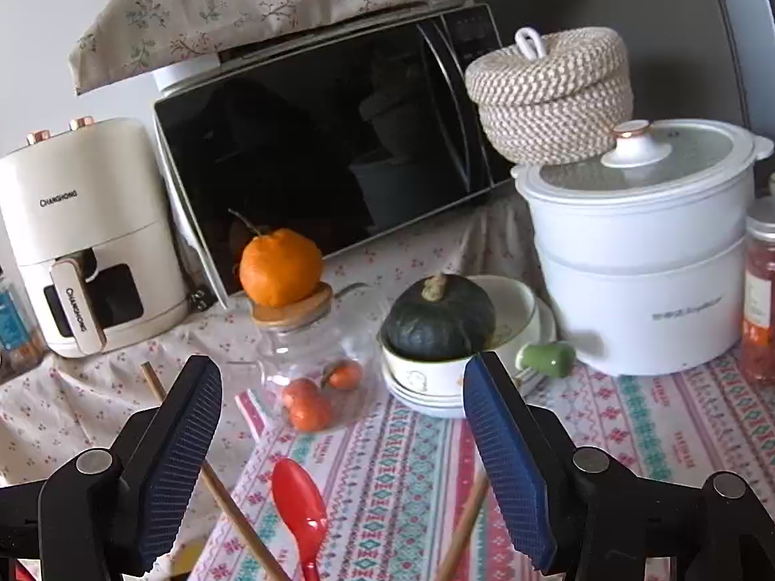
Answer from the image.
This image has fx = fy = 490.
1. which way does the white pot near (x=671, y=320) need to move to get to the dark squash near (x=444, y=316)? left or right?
Left
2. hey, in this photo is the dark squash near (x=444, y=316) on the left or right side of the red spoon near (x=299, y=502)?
Right
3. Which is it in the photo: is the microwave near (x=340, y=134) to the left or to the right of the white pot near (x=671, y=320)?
Left
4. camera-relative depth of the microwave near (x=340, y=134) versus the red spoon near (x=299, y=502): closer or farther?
Farther
